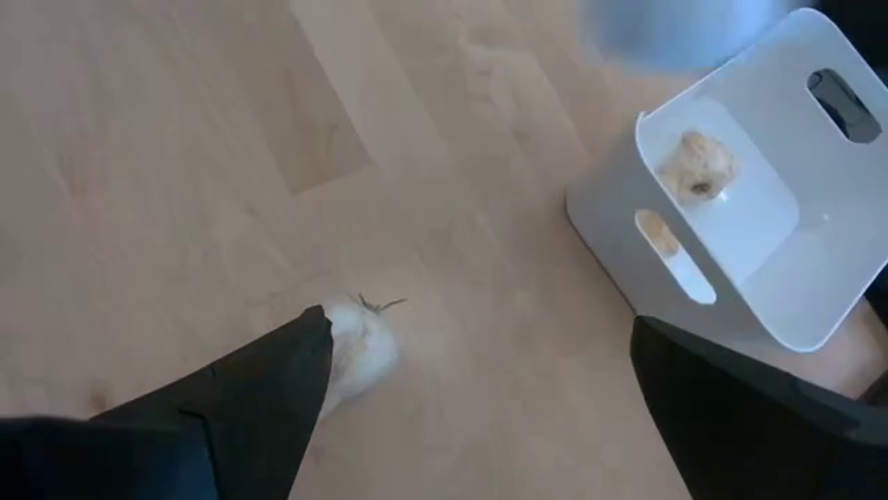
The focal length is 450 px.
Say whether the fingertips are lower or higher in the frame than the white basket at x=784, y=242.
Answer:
Lower.
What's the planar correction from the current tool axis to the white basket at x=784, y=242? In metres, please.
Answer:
Right 0.233 metres, down 0.050 metres.
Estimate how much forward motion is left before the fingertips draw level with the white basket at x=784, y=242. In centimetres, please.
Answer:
20.9 centimetres.
